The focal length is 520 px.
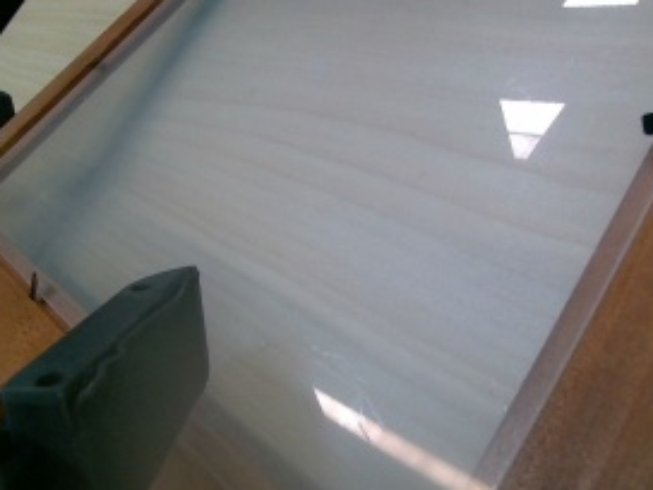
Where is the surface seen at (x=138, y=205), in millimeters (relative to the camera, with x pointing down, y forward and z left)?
(-16, 224, 76)

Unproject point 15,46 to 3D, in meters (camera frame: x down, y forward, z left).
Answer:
(-0.144, 0.409, 0.224)

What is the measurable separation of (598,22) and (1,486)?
15.7 centimetres

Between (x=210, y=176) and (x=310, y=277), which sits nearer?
(x=310, y=277)

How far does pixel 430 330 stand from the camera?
0.414 feet

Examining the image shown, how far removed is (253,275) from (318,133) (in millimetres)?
53

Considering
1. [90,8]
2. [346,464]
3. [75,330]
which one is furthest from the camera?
[90,8]

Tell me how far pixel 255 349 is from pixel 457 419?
66mm

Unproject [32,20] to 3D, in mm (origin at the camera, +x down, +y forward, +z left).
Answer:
(-165, 414, 214)

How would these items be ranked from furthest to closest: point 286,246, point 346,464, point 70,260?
point 70,260 → point 286,246 → point 346,464

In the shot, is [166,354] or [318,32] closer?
[166,354]

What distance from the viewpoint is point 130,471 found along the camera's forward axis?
0.073 metres

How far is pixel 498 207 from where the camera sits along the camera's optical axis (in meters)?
0.129

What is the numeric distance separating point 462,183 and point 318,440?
0.076 m

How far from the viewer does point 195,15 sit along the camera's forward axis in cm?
27.0

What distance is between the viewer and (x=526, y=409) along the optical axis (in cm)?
9.2

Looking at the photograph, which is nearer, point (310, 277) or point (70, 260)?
point (310, 277)

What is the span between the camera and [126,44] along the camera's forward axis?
0.252 meters

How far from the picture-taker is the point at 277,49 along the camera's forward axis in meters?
0.216

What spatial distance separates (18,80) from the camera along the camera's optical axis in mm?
373

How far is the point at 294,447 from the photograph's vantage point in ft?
0.415

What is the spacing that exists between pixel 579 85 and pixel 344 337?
0.091 metres

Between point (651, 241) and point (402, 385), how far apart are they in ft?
0.237
